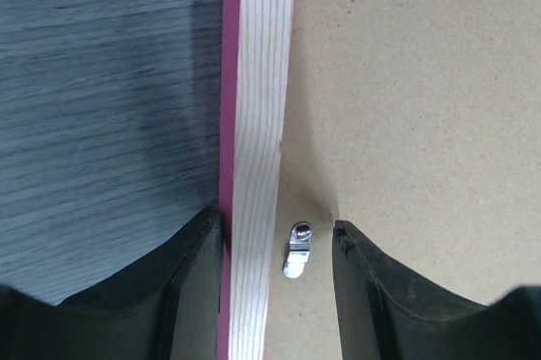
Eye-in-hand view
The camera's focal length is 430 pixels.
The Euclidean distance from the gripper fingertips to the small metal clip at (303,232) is 15 millimetres.
